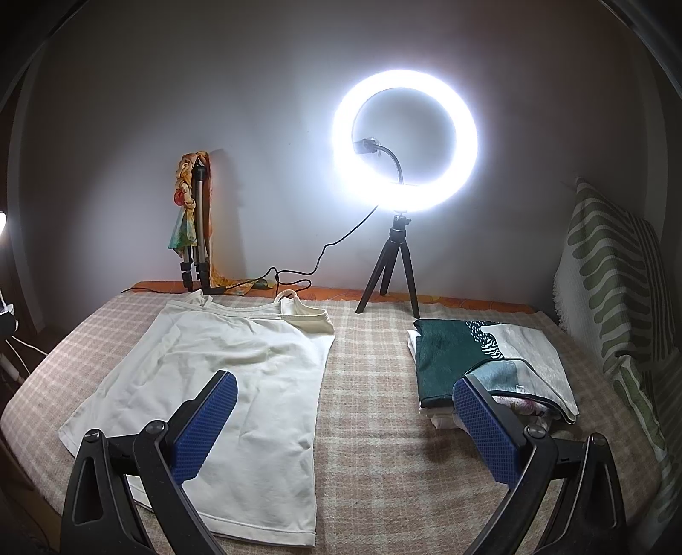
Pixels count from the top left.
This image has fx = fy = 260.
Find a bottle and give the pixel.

No bottle in view, so I can't say.

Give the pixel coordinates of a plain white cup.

There isn't a plain white cup in this view.

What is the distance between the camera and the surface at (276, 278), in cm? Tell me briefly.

Close to 62.9 cm.

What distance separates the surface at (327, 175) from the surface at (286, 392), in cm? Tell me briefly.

Estimated: 43.8 cm.

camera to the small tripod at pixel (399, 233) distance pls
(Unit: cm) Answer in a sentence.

It's 49.0 cm away.

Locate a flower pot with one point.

I can't find the flower pot in this picture.

